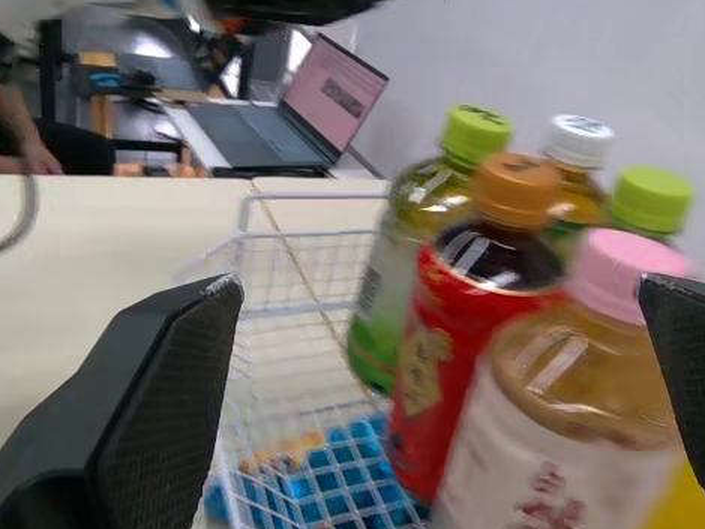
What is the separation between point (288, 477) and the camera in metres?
0.330

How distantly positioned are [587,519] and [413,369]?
104mm

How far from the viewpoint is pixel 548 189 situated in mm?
213

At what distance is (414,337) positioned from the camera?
25.7cm

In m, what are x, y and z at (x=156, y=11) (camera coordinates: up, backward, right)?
(0.149, -0.346, -0.115)

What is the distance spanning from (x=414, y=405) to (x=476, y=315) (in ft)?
0.207

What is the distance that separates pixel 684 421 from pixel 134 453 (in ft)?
0.251

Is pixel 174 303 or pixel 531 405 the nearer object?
pixel 174 303

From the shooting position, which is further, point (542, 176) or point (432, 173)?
point (432, 173)

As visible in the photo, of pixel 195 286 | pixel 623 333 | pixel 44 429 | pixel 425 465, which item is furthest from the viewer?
pixel 425 465

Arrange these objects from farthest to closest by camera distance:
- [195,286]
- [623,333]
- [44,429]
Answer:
[623,333]
[195,286]
[44,429]

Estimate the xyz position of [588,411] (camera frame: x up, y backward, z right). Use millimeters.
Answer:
(-41, -161, 66)

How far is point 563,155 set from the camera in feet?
0.940

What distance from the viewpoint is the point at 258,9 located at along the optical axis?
0.323 metres

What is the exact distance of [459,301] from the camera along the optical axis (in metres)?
0.229

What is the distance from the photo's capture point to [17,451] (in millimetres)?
61

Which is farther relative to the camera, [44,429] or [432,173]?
[432,173]

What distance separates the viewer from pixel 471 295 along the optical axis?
22.5cm

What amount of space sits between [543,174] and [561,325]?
0.069 metres

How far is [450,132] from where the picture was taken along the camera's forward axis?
0.960ft

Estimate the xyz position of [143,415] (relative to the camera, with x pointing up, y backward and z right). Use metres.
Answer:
(-0.017, -0.067, -0.023)

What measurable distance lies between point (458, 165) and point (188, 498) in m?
0.243
